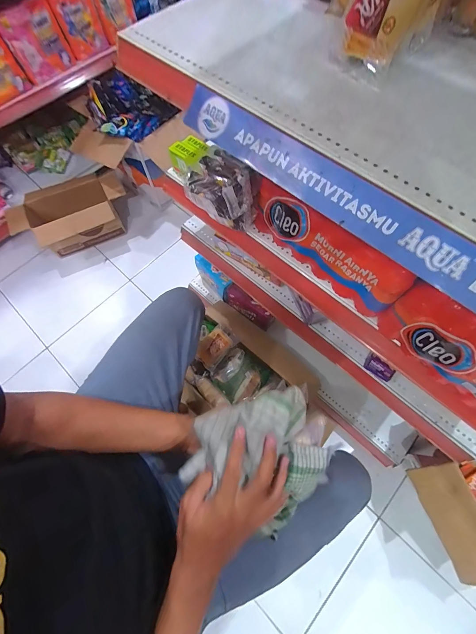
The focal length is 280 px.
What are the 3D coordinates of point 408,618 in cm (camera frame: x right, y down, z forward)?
(46.3, 82.3, 75.8)

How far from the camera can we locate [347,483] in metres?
0.498

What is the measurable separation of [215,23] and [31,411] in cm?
61.3

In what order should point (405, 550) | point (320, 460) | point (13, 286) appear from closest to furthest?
point (320, 460) < point (405, 550) < point (13, 286)

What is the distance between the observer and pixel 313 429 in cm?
38.2

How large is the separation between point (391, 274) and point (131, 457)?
45.7 centimetres

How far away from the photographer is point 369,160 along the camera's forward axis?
1.009 ft

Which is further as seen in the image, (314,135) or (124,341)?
(124,341)

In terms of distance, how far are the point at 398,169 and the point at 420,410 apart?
52.8cm

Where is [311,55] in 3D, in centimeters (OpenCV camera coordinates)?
(10.1, -36.0, 38.3)

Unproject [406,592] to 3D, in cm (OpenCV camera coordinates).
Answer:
(46.8, 76.5, 77.3)

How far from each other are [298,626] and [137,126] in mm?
1635

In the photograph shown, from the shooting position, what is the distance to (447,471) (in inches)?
25.75

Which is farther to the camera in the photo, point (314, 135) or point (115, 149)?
point (115, 149)

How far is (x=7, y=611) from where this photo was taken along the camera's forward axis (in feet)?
0.604

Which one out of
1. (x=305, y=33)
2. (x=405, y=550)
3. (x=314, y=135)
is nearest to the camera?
(x=314, y=135)

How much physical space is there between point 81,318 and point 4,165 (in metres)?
0.853

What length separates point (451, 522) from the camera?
2.109ft

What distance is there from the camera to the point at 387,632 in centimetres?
75.0

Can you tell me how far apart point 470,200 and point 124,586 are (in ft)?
1.670

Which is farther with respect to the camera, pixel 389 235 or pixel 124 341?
pixel 124 341

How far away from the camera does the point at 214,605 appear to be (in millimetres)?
392

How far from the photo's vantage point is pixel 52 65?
102.9 cm
